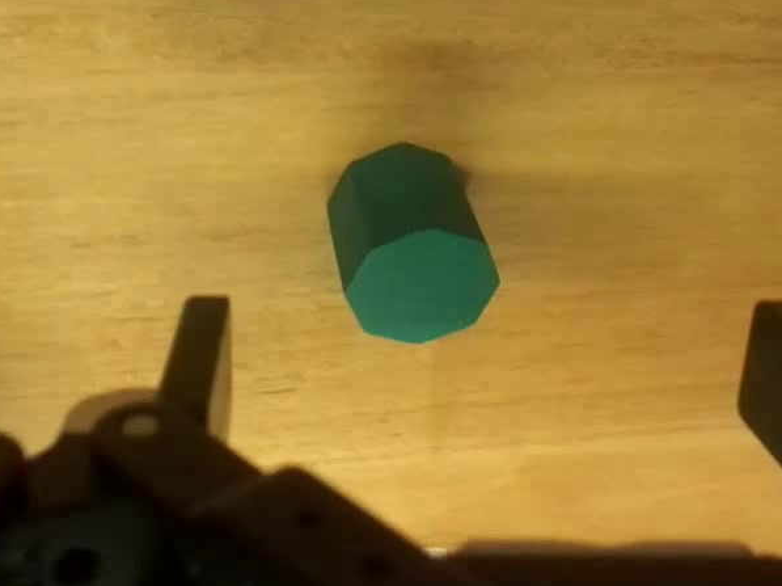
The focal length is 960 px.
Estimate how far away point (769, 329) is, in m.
0.152
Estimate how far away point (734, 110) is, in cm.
26.7
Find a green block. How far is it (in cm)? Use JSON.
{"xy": [413, 257], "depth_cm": 23.5}
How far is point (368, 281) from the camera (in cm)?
23.6
